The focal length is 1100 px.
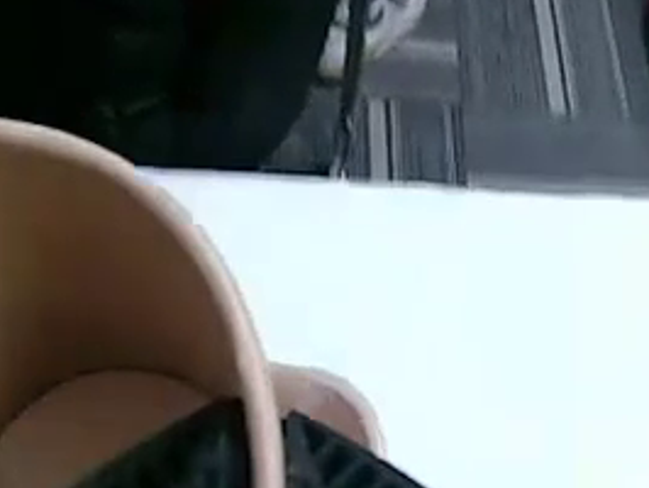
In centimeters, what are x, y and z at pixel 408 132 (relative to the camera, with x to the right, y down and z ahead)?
(10.8, -14.2, 142.8)

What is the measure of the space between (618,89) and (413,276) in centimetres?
115.9

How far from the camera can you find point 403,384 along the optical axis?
0.39m

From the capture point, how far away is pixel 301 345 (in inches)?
15.73

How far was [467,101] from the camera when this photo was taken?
1469 millimetres

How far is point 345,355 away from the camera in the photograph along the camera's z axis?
398mm

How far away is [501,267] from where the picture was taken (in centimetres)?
42.6

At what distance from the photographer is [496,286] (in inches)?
16.55

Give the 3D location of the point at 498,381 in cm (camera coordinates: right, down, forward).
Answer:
(6.2, 4.9, 39.6)

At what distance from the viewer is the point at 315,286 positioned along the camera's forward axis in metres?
0.41

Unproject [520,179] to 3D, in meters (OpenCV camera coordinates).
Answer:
(0.246, -0.081, 1.398)

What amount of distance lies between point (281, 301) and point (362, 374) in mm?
42

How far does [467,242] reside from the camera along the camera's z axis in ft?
1.42

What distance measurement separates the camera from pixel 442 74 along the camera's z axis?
1.49m
